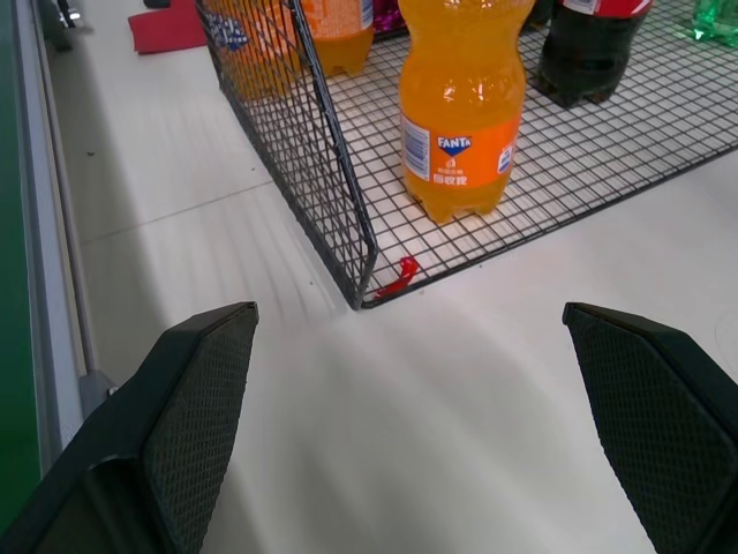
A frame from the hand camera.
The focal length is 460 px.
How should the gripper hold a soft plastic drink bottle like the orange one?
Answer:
Gently around its middle, kept upright
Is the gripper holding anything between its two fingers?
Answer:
No, it's empty
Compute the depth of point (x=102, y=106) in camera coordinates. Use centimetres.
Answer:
35.7
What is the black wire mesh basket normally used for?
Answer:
It is used to hold and organise items in one place.
